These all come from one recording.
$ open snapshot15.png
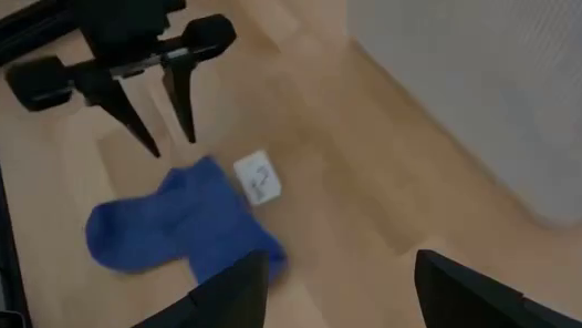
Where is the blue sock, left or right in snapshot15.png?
Left.
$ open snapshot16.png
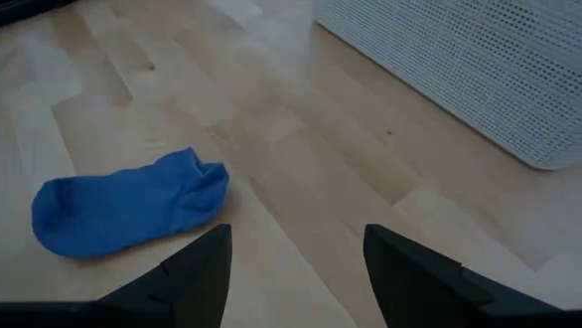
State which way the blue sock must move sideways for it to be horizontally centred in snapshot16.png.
Right.
